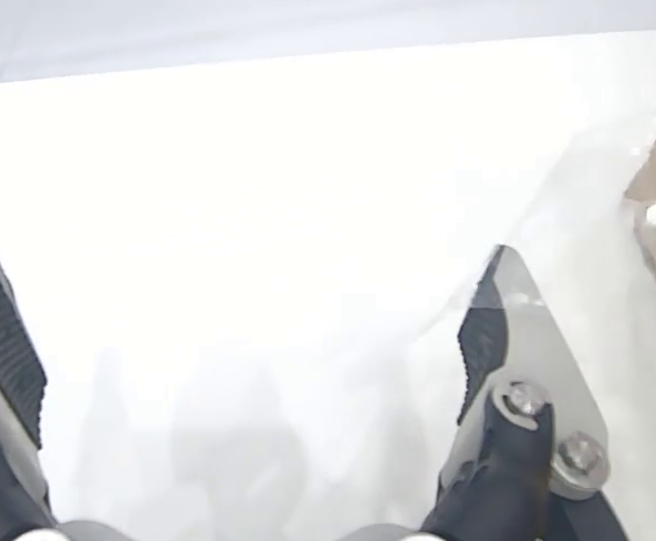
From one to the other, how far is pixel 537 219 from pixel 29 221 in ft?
0.759

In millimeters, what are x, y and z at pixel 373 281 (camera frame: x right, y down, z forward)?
(18, 4, 220)

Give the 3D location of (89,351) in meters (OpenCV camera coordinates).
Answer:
(-0.097, 0.034, 0.207)

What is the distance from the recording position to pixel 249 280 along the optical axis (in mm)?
222

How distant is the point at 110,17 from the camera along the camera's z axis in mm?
1359

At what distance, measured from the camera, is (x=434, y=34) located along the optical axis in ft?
4.129

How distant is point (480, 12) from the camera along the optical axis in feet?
4.244

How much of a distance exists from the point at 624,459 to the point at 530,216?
0.095 metres

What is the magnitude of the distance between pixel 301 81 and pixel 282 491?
0.201 metres

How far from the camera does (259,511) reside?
179 mm

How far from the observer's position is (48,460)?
0.186 meters

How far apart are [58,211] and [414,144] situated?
0.176m

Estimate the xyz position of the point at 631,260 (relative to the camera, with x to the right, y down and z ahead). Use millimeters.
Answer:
(114, -4, 222)

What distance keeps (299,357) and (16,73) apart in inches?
56.80

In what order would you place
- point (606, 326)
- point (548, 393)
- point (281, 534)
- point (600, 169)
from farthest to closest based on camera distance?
point (600, 169)
point (606, 326)
point (281, 534)
point (548, 393)

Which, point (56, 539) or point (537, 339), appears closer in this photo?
point (56, 539)

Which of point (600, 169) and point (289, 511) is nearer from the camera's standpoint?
point (289, 511)

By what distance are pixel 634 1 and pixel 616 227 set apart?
1.365 meters

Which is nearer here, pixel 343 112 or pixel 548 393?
pixel 548 393

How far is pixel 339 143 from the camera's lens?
0.257 metres

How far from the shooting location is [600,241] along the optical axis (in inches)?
8.92

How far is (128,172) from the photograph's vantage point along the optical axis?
0.830ft

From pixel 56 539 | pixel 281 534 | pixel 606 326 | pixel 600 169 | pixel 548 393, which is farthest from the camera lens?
pixel 600 169
